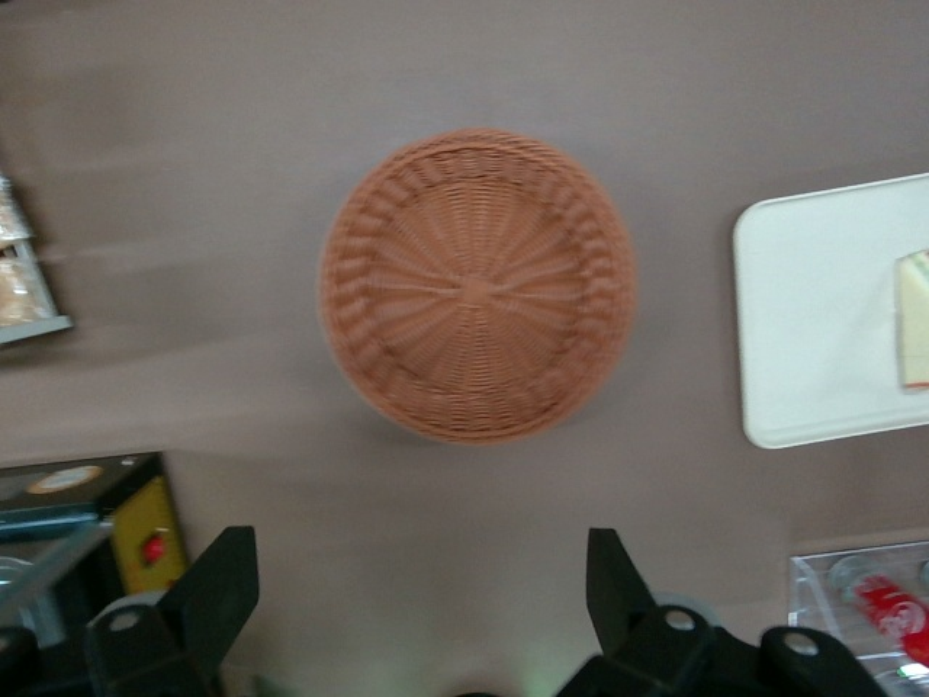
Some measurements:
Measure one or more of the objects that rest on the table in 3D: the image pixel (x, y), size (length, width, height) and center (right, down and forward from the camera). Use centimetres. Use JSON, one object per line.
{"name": "round wicker basket", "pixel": [478, 285], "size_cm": [28.3, 28.3, 5.9], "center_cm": [1.1, -5.4, 55.0]}

